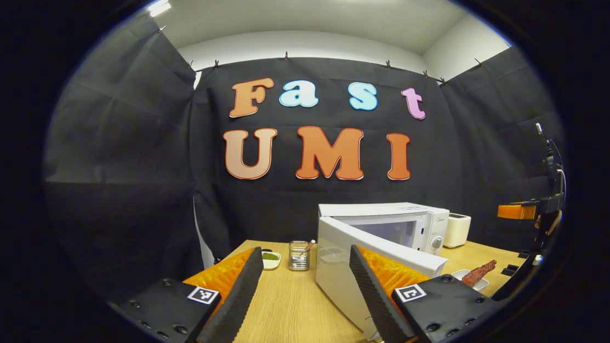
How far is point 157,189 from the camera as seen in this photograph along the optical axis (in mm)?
581

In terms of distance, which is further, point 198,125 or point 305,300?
point 198,125

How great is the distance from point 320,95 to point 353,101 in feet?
0.676

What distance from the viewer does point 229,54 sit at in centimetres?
100.5

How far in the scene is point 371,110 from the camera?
0.953 meters

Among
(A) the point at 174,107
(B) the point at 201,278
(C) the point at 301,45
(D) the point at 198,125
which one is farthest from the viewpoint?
(C) the point at 301,45

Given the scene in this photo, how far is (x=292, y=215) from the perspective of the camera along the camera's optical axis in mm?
894

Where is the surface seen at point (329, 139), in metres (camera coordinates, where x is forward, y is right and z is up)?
(0.928, 0.134, 0.194)

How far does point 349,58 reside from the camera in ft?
3.465

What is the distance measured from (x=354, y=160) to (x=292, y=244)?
0.582 meters

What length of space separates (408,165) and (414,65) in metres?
1.126

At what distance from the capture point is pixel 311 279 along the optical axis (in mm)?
455

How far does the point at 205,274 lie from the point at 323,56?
56.85 inches

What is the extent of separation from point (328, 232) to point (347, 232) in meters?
0.085

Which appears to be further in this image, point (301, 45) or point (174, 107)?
point (301, 45)

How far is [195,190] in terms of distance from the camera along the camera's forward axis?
0.862 meters

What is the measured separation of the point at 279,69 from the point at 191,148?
2.660ft

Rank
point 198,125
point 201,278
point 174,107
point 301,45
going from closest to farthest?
point 201,278
point 174,107
point 198,125
point 301,45

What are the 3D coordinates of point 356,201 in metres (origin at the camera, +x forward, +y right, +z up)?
(0.898, 0.277, -0.184)

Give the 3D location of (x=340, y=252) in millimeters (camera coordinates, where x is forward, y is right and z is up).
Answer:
(309, 71, -182)

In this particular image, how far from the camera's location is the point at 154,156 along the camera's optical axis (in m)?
0.589

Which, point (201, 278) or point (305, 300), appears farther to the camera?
point (305, 300)

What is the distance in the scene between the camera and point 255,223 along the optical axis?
89.2cm
